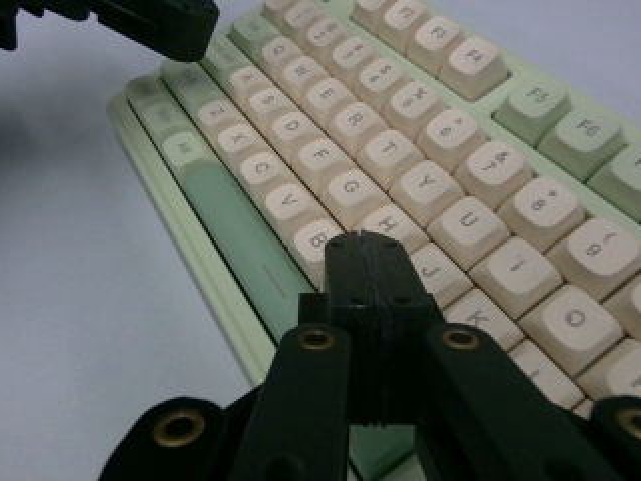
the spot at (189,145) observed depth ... 6.7 in.
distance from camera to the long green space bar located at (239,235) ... 5.6 in.
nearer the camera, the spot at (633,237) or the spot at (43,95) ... The spot at (633,237).
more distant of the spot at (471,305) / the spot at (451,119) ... The spot at (451,119).
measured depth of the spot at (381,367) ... 2.9 in.
